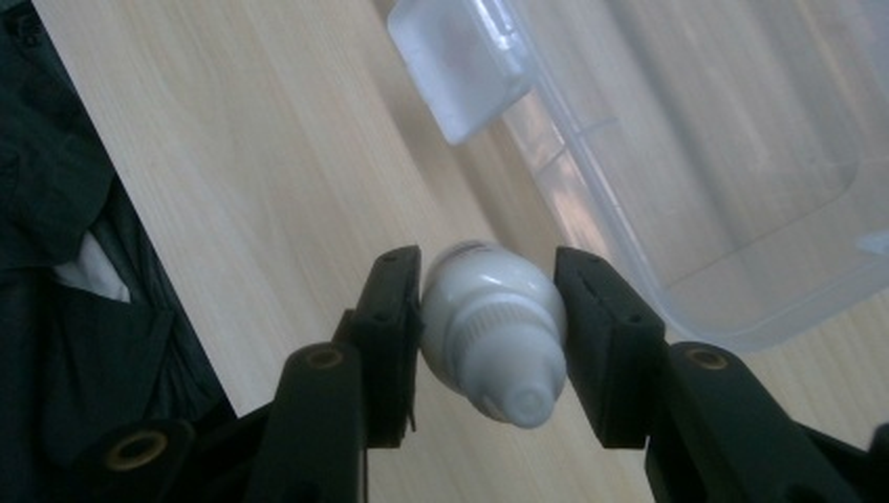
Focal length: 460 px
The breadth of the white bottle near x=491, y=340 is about 2.7 centimeters.
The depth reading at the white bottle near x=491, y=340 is 7.6 centimeters.
